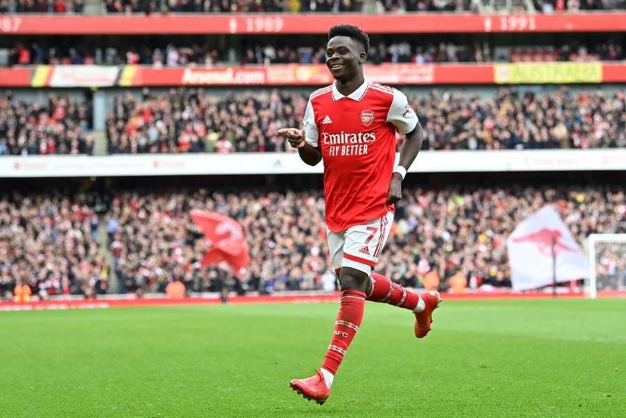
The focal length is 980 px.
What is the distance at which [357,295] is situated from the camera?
7.23m

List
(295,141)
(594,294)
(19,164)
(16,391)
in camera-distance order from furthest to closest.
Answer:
(19,164) > (594,294) > (16,391) > (295,141)

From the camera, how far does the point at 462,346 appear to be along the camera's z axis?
12.7 m

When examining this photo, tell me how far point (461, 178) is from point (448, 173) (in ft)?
1.97

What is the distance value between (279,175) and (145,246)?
27.1 feet

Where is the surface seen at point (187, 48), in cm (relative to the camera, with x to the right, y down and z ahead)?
(-564, -721, 4400)

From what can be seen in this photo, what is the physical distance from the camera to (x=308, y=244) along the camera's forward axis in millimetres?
36594

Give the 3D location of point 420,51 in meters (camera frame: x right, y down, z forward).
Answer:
(4.93, -7.20, 44.91)

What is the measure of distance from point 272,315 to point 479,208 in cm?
1761

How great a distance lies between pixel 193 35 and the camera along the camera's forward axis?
44094 mm

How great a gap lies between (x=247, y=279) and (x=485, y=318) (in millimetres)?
15942

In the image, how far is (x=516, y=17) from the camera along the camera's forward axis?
1713 inches

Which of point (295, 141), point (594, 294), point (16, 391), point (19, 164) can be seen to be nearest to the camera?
point (295, 141)

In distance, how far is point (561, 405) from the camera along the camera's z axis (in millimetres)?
6734

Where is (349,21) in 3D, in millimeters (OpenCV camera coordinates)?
(1547, -7912, 41469)

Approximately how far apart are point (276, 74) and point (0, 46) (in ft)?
40.3

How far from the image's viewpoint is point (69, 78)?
42.2m

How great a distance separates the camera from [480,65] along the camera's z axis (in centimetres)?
4378

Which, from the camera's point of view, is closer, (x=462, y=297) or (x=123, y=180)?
(x=462, y=297)

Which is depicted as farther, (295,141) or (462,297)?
(462,297)

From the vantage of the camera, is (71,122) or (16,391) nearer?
(16,391)

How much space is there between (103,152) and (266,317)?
19958 mm

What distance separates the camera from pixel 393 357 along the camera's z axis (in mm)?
11352
